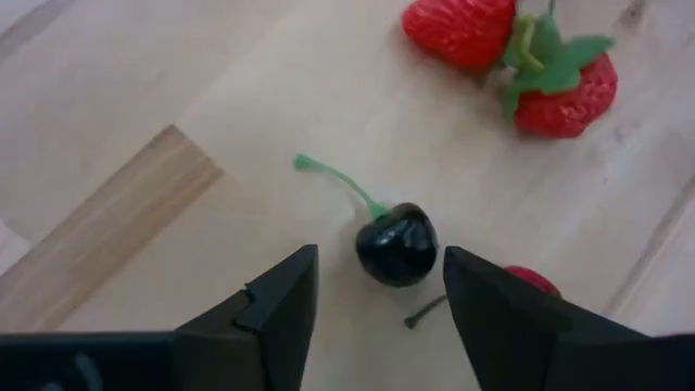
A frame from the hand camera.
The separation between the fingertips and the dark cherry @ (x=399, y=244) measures 10 mm.
